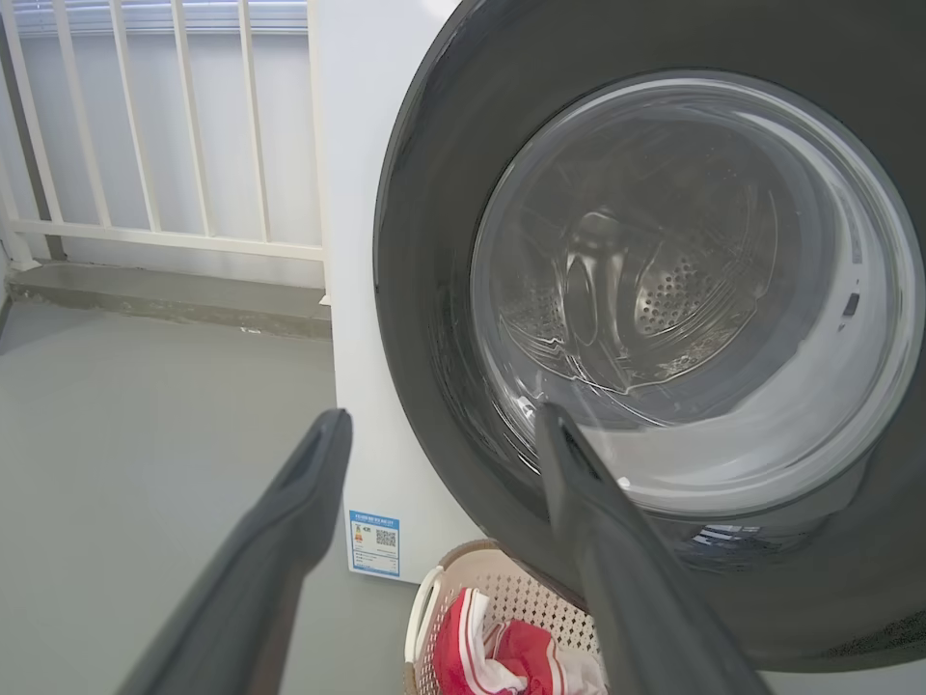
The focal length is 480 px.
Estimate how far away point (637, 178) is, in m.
0.40
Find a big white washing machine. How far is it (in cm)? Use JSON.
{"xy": [695, 213], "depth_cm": 41.0}
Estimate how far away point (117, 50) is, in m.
1.14
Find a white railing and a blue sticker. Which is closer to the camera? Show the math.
White railing: at (18, 225), depth ≈ 139.3 cm
Blue sticker: at (374, 529), depth ≈ 58.9 cm
Comparison: 58.9 < 139.3
Closer: blue sticker
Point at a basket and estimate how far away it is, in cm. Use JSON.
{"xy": [477, 568], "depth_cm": 55.0}
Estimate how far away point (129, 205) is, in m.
1.34
